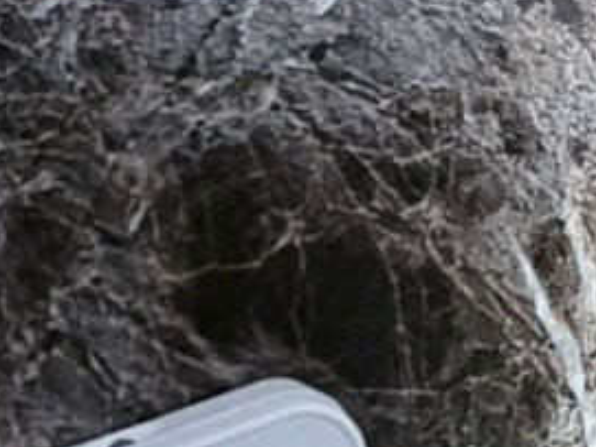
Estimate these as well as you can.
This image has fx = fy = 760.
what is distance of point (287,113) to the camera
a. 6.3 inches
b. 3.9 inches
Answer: b
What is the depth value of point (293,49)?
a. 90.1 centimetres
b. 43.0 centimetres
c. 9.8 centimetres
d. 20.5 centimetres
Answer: c
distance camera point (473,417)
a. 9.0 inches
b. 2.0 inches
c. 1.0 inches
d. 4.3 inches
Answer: d
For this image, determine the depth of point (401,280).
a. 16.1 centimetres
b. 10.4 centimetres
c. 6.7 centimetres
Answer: b
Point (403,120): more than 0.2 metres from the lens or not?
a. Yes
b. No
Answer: b
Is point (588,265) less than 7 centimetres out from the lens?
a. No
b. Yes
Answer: a
